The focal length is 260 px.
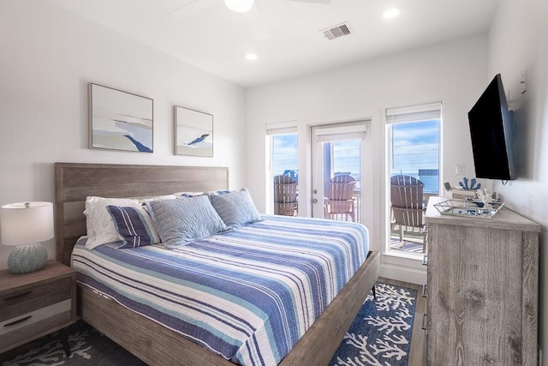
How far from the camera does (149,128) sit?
296 centimetres

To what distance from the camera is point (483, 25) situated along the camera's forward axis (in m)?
2.61

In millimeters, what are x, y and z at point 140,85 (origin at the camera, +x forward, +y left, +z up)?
(2885, 1470, 1077)

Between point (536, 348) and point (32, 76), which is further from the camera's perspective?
point (32, 76)

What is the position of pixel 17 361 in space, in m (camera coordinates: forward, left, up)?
(1.84, 1.80, -1.25)

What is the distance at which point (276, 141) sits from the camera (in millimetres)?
4320

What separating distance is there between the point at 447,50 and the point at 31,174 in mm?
4213

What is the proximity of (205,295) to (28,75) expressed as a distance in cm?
230

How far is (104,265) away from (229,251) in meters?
0.88

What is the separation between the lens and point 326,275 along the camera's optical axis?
5.59 feet

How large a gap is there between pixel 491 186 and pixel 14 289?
4020mm

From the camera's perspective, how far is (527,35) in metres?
1.58

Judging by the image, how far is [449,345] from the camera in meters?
1.40

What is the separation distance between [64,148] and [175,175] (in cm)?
113

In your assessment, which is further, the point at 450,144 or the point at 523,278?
the point at 450,144

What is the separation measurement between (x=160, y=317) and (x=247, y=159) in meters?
3.28

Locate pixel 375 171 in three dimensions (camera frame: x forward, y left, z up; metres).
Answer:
(3.37, -1.31, 0.14)

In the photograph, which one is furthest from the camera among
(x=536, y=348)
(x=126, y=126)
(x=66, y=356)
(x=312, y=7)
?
(x=126, y=126)

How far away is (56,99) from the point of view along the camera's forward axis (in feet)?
7.38

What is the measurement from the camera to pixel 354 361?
71.6 inches

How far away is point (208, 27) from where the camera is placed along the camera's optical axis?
8.61ft

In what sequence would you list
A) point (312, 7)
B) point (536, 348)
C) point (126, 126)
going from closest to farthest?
1. point (536, 348)
2. point (312, 7)
3. point (126, 126)

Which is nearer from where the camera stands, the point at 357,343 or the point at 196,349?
the point at 196,349
